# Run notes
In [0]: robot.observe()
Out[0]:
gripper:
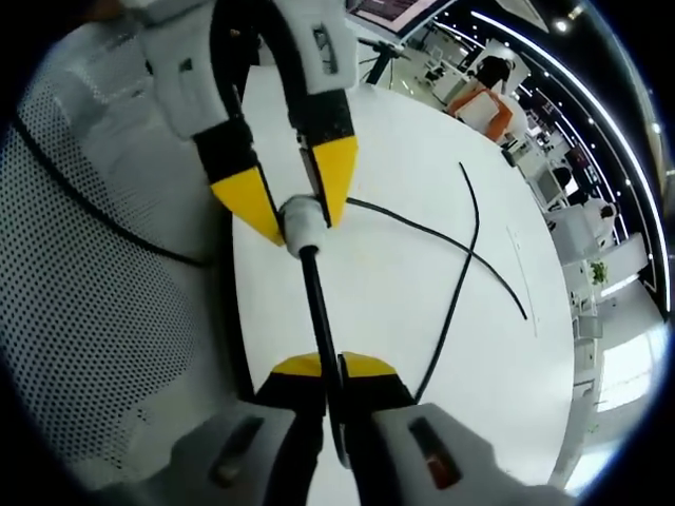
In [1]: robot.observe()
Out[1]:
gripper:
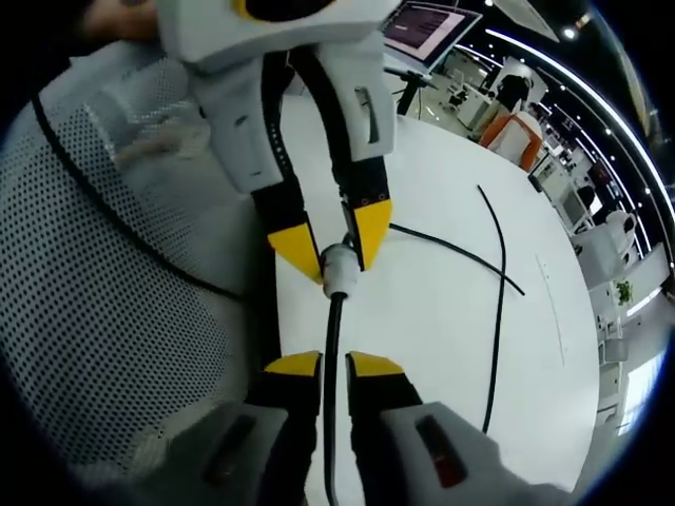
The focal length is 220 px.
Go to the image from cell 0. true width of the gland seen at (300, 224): 0.019 m.
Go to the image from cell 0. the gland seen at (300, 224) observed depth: 0.097 m.
